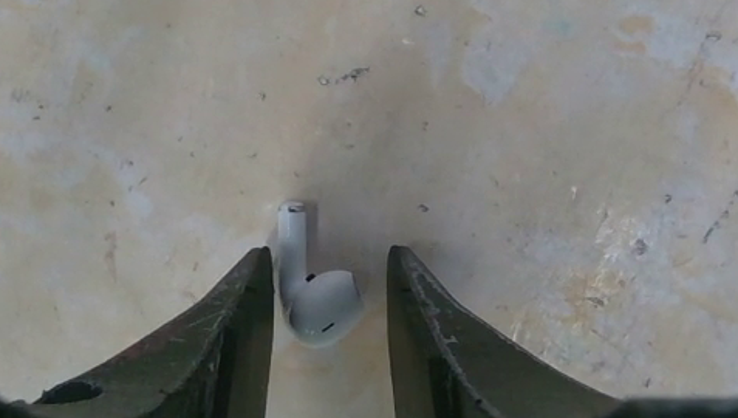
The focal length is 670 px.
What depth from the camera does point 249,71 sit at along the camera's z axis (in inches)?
5.92

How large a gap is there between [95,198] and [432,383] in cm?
10.7

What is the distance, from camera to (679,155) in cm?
14.5

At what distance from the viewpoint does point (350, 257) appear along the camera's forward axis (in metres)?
0.154

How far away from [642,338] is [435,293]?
0.205 feet

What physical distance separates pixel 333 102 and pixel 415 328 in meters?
0.066

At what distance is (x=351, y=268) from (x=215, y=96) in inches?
1.98

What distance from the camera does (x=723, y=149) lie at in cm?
14.5

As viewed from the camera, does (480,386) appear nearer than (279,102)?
Yes

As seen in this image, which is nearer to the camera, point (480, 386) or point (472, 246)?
point (480, 386)

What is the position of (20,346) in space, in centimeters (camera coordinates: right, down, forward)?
(-8.6, 3.4, 16.4)

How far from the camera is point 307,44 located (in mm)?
149

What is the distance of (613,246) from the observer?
0.149 meters

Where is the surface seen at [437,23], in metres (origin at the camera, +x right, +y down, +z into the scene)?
(0.015, -0.041, 0.146)

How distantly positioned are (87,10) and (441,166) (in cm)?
9.0

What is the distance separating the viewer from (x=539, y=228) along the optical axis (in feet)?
0.492

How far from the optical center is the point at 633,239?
0.488ft

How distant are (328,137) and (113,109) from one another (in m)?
0.051

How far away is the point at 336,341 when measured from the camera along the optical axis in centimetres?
15.7

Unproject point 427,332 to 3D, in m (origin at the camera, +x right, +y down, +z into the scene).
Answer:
(0.008, 0.017, 0.097)
